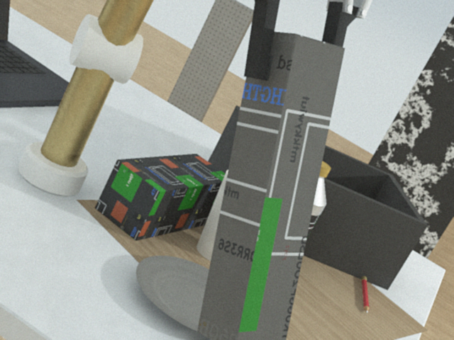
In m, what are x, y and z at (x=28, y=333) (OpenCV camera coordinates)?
(-0.183, 0.151, 0.744)

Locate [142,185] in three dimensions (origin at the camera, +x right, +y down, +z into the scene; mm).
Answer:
(-103, 19, 983)

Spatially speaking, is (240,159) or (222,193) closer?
(240,159)

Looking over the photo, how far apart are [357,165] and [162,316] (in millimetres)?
600

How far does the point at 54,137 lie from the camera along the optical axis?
3.258 feet

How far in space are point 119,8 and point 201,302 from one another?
0.349 m

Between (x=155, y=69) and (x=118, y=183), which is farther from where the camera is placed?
(x=155, y=69)

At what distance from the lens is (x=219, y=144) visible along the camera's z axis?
51.97 inches

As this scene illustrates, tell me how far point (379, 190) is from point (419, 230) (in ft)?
0.618

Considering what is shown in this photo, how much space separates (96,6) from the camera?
226.29 inches

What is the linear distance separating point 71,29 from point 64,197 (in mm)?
4015

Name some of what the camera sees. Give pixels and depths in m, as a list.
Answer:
- pencil (364, 293): 1.164 m

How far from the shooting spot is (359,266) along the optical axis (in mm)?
1219

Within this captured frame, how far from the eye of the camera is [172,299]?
2.940 feet

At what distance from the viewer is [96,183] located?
1.095 metres

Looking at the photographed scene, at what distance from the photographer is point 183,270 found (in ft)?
3.140

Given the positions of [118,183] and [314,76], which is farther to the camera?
[118,183]

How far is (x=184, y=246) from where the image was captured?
104.2 centimetres
